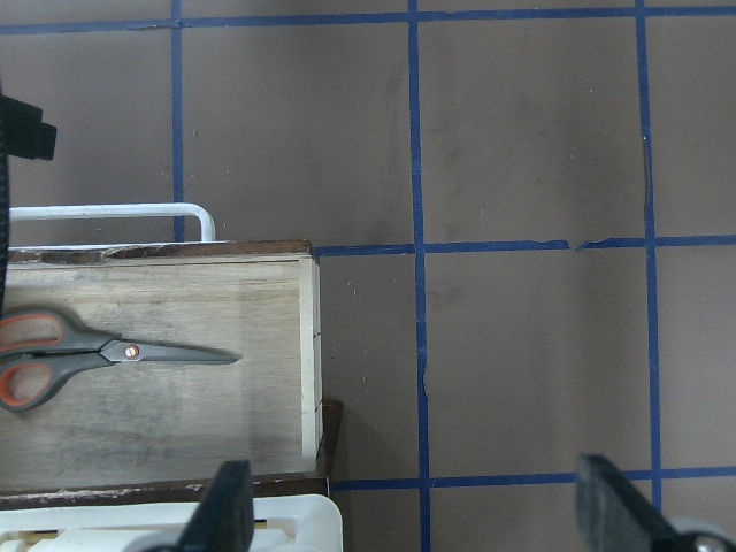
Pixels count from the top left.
At what distance from the camera does the spot at pixel (x=654, y=426) appear, in cm? A rough figure will do.
55
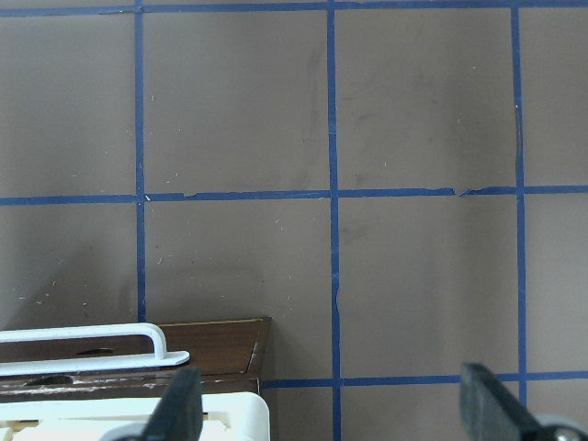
At what distance from the camera does the spot at pixel (x=84, y=20) appear, in cm? A rough figure will do.
54
